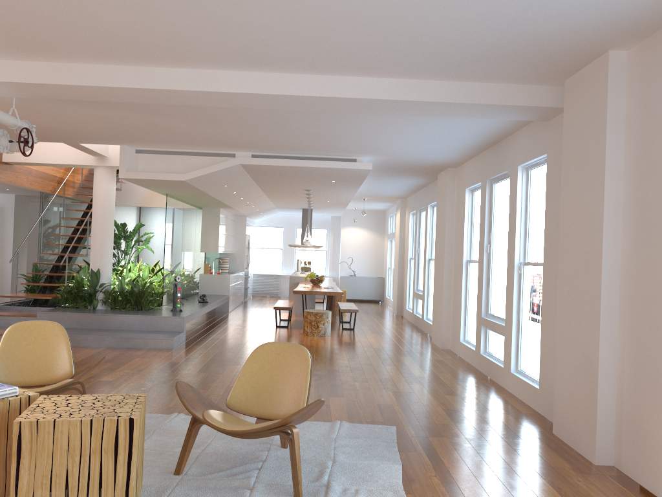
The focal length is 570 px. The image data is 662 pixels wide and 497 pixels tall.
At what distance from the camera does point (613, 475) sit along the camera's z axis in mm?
3667

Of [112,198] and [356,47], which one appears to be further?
[112,198]

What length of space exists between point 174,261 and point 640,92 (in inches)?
327

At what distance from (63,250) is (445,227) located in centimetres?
668

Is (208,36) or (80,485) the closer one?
(80,485)

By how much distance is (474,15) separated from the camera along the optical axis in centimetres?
341

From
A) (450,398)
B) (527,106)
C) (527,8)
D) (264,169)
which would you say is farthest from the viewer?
(264,169)

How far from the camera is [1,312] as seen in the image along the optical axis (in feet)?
27.5

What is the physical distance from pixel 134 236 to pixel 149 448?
29.0 feet

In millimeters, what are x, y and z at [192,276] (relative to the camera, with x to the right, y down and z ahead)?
(-2871, 569, 11871)

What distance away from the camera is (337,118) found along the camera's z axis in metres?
5.75

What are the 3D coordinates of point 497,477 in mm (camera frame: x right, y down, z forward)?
(1034, 1423, 3560)

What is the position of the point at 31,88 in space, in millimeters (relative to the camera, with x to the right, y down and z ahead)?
(-2495, -1327, 4773)

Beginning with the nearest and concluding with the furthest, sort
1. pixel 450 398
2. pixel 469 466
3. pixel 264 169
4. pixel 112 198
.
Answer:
pixel 469 466 < pixel 450 398 < pixel 264 169 < pixel 112 198

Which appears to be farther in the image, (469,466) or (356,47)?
(356,47)

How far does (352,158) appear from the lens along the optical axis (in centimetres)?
798

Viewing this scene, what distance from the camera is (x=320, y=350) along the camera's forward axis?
8021 millimetres

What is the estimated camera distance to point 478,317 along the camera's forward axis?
713cm

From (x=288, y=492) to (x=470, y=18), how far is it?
2.97 meters

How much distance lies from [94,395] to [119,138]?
481 centimetres

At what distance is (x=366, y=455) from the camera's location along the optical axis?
12.7 feet

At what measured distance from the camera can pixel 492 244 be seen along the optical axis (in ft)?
22.7

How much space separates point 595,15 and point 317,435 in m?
3.32
